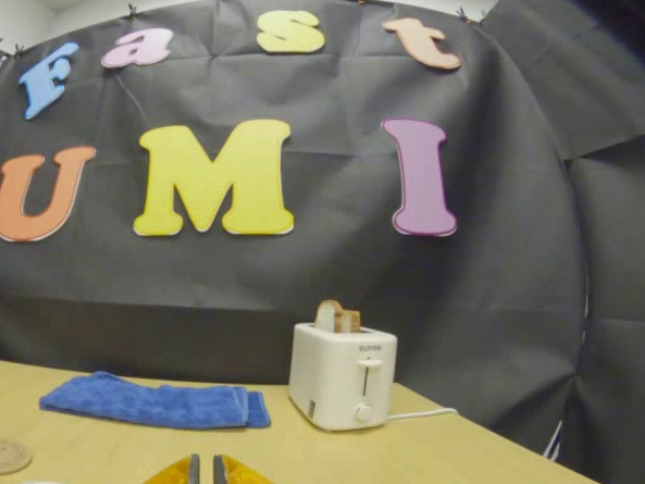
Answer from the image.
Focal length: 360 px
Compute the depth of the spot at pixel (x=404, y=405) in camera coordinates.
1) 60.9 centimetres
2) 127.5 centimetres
1
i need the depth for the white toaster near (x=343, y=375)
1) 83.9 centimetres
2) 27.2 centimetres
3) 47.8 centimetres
3
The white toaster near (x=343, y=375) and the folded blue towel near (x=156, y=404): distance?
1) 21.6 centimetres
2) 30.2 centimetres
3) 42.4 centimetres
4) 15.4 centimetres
2
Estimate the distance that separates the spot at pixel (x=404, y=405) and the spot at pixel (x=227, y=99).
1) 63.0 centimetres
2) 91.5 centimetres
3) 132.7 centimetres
2
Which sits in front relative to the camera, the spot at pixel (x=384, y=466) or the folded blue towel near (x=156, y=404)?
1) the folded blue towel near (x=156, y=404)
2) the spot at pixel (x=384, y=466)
2
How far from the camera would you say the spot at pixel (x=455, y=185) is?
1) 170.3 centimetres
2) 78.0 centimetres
2
